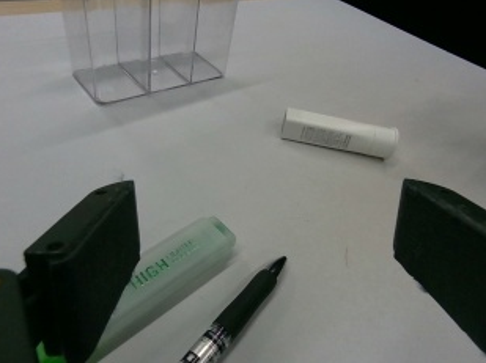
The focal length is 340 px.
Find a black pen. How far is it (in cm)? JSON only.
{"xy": [202, 349], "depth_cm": 14.1}
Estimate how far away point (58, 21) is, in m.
0.358
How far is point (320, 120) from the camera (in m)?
0.268
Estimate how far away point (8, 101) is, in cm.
24.8
